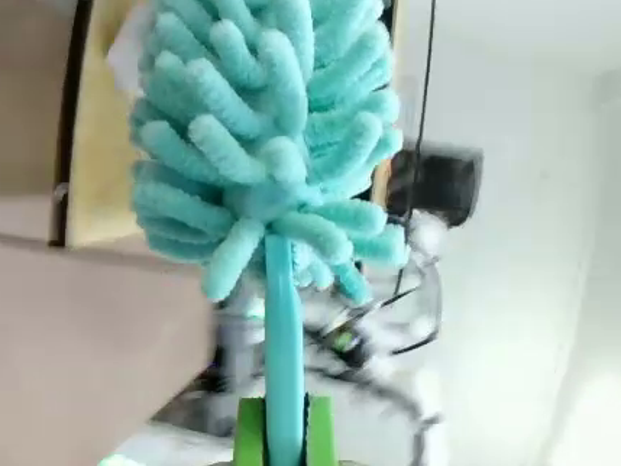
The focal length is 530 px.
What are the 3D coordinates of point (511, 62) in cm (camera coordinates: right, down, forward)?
(143.7, -121.6, 342.8)

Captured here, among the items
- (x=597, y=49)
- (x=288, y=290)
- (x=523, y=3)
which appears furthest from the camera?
(x=597, y=49)

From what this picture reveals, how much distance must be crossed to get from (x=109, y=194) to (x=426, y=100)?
11.290 ft

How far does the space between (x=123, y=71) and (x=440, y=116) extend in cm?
347.2

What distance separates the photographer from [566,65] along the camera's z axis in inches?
128.93

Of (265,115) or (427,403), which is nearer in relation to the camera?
(265,115)

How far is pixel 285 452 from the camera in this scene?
0.121 meters

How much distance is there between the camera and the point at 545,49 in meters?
3.144

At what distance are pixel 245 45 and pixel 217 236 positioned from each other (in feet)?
0.175

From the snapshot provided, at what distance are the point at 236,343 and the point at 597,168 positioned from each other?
9.292 ft

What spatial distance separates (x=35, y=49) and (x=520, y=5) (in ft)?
9.476

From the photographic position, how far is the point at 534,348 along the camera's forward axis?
11.693 feet

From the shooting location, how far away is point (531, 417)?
141.70 inches

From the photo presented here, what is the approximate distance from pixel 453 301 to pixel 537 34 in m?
1.921

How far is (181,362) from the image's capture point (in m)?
0.976

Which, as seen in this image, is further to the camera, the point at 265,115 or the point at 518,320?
the point at 518,320

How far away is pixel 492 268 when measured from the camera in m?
3.585

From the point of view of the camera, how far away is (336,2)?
148 mm

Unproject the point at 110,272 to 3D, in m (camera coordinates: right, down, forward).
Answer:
(-0.268, 0.051, 0.670)

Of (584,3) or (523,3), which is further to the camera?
(523,3)

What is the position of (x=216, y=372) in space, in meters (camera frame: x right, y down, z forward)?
(-0.404, 0.604, 2.193)

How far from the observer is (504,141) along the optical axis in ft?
11.470

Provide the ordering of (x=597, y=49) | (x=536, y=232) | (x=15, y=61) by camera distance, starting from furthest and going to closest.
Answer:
(x=536, y=232) → (x=597, y=49) → (x=15, y=61)
